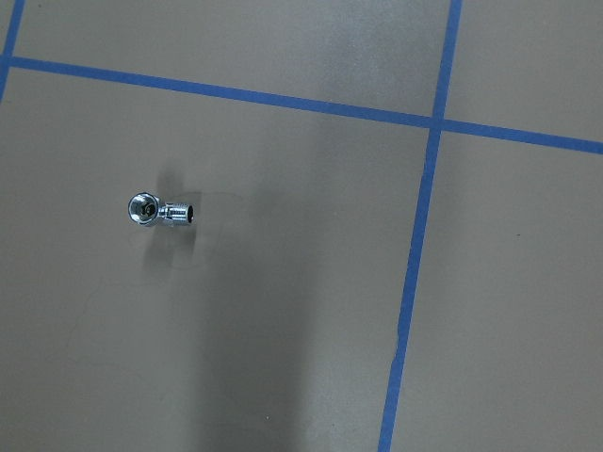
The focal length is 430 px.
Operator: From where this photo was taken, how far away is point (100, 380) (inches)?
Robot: 15.0 in
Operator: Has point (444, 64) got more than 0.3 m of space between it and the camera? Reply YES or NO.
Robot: YES
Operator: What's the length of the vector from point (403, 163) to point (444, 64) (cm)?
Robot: 9.5 cm
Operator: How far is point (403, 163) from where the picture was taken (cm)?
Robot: 37.9 cm
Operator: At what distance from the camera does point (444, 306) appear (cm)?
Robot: 36.8 cm
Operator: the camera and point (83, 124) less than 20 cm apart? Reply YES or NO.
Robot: NO
